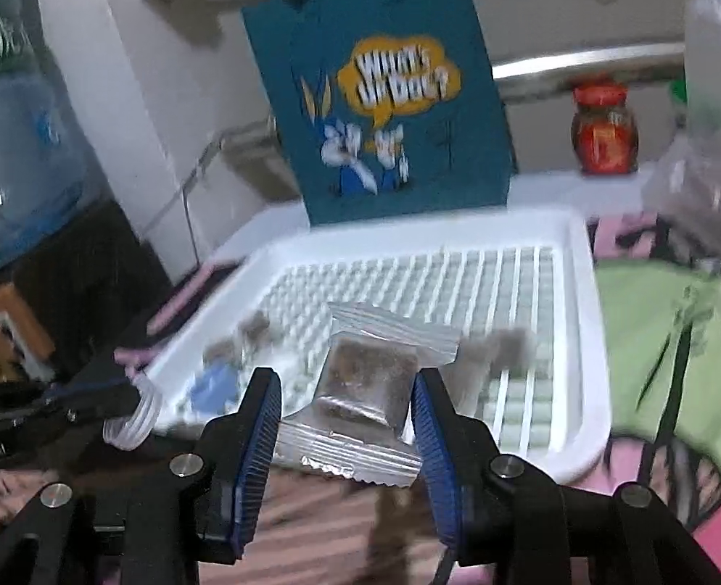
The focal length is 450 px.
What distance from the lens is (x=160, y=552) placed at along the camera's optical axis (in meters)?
0.055

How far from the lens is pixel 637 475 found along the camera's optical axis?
176 mm

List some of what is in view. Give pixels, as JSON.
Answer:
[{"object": "brown cube", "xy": [365, 396]}]

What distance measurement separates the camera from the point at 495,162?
17.77 inches

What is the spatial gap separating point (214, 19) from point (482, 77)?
504 millimetres

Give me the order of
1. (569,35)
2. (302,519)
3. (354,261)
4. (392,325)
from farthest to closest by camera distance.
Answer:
(569,35) → (354,261) → (302,519) → (392,325)

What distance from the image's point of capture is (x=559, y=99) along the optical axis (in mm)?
508

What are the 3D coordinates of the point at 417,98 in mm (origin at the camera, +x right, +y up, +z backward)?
(64, 211, -452)

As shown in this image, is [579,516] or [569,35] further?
[569,35]

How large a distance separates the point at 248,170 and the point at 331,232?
1.155ft

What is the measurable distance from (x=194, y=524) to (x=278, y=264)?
404 millimetres

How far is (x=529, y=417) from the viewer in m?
0.221

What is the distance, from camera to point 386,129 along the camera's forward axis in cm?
48.6

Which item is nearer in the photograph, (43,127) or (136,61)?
(43,127)

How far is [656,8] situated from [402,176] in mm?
1363

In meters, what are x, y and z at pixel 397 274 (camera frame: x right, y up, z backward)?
(0.032, 0.016, -0.387)

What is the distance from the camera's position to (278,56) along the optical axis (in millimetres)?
466

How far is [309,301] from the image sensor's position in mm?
394
